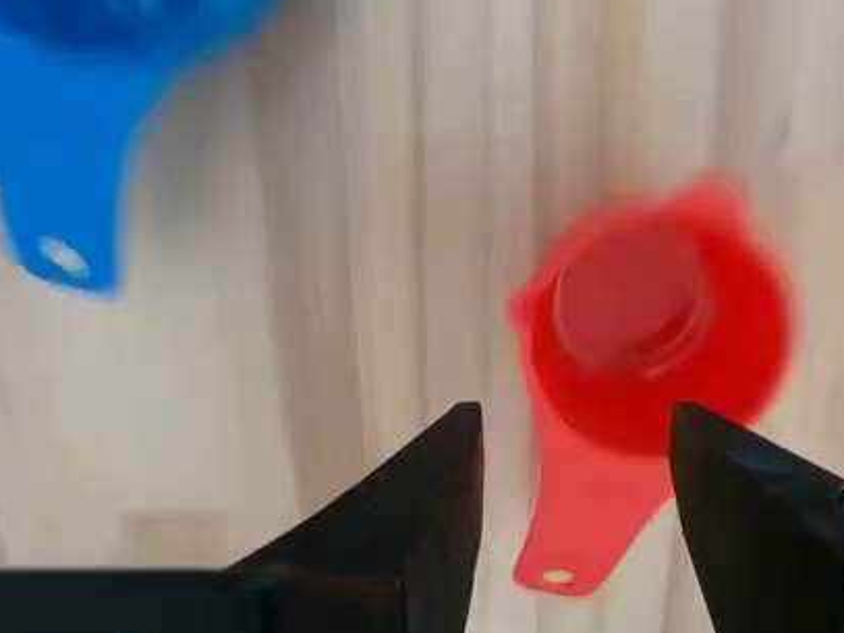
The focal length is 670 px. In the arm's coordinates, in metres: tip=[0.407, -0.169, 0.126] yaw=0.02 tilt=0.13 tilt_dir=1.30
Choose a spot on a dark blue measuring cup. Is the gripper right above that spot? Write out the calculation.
Dark blue measuring cup: at (81, 13)
Where the gripper would land: (543, 297)
Gap right in the picture ≈ -0.125 m
Gap up in the picture ≈ 0.081 m
Picture right, in the arm's axes = (cos(yaw), sin(yaw)) = (cos(0.02), sin(0.02)) = (1.000, 0.020)
Picture up, in the arm's axes = (-sin(yaw), cos(yaw)) = (-0.020, 1.000)
Move = gap right * picture right + gap up * picture up = -0.125 * (1.000, 0.020) + 0.081 * (-0.020, 1.000) = (-0.127, 0.079) m
Target = tip + move = (0.407, -0.169) + (-0.127, 0.079) = (0.280, -0.090) m
Length of the move = sqrt((-0.127)^2 + 0.079^2) = 0.150 m
Lined up (within 0.02 m)? 0.150 >= 0.02, so no
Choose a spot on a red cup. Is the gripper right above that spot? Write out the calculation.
Red cup: at (648, 310)
Where the gripper would land: (543, 297)
Gap right in the picture ≈ 0.038 m
Gap up in the picture ≈ -0.011 m
Picture right, in the arm's axes = (cos(yaw), sin(yaw)) = (cos(0.02), sin(0.02)) = (1.000, 0.020)
Picture up, in the arm's axes = (-sin(yaw), cos(yaw)) = (-0.020, 1.000)
Move = gap right * picture right + gap up * picture up = 0.038 * (1.000, 0.020) + (-0.011) * (-0.020, 1.000) = (0.038, -0.010) m
Target = tip + move = (0.407, -0.169) + (0.038, -0.010) = (0.445, -0.179) m
Length of the move = sqrt(0.038^2 + (-0.010)^2) = 0.039 m
Lined up (within 0.02 m)? 0.039 >= 0.02, so no
